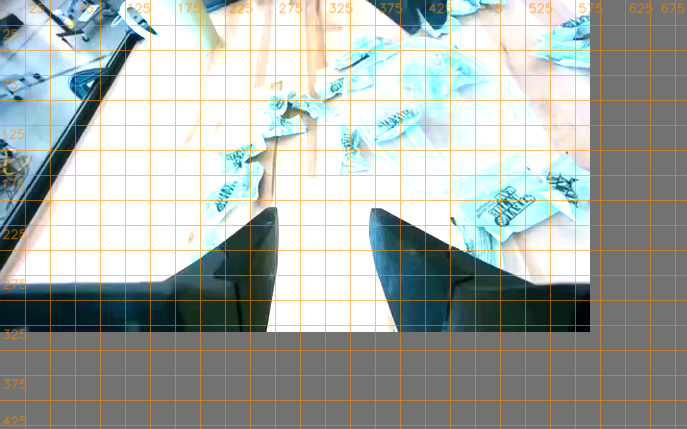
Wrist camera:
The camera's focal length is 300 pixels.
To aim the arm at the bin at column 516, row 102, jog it seventeen centimetres to the right and two centimetres up.
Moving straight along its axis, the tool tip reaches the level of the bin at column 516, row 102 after fourteen centimetres.
